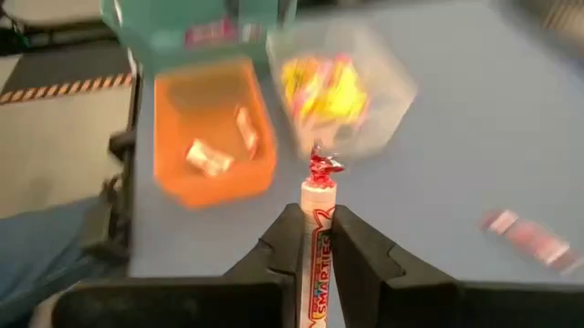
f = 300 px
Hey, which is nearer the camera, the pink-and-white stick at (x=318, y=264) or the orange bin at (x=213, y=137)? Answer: The pink-and-white stick.
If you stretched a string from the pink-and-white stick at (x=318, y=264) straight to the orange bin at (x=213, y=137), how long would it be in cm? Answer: About 33.4 cm.
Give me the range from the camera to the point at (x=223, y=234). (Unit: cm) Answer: About 32.6 cm.
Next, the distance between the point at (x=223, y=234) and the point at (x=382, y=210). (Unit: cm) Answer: About 18.2 cm.
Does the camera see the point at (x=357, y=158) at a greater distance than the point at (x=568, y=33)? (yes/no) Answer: No.
